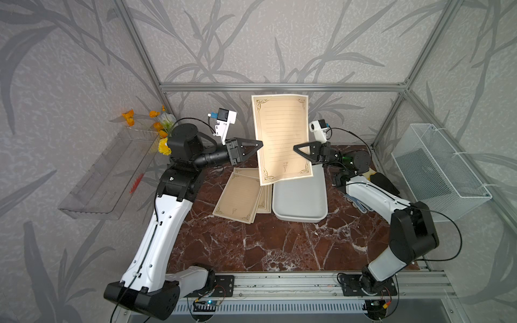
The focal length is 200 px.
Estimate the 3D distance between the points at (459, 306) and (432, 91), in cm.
83.1
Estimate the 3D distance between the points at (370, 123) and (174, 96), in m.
1.089
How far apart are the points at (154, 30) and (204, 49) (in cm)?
19.7
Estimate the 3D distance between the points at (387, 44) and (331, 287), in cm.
101.8
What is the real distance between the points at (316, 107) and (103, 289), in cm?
116.5
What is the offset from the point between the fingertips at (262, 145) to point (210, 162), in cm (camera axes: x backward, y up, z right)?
5.1, -4.6, -12.8
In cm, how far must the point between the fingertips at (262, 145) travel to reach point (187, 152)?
19.7
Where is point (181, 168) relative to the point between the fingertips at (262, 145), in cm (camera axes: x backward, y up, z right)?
7.3, -6.2, -19.2
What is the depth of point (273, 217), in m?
0.927
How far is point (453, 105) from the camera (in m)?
0.737
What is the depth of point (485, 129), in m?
0.631
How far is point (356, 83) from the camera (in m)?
0.974
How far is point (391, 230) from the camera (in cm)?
48.0
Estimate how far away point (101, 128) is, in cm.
66.6
